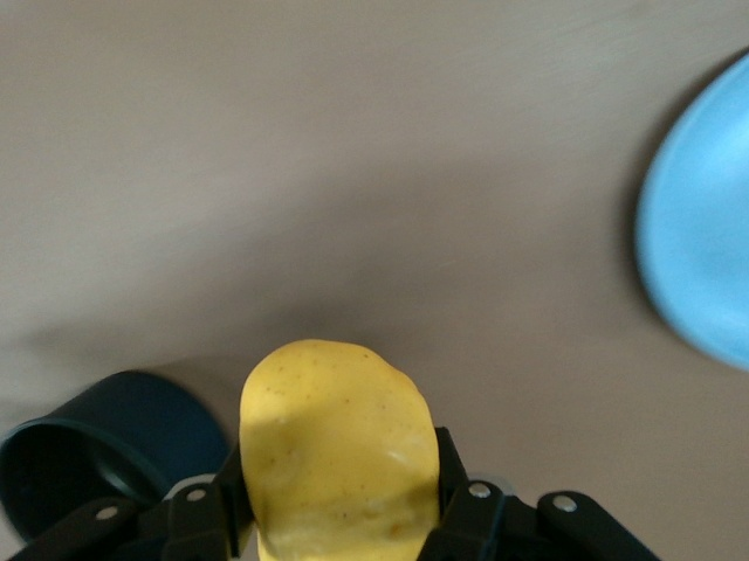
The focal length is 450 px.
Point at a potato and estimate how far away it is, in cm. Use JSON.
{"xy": [339, 441], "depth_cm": 11.7}
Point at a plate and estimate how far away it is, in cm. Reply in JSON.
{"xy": [693, 209], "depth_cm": 25.7}
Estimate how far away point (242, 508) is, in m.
0.127
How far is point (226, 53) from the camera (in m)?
0.295
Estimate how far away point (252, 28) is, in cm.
28.7
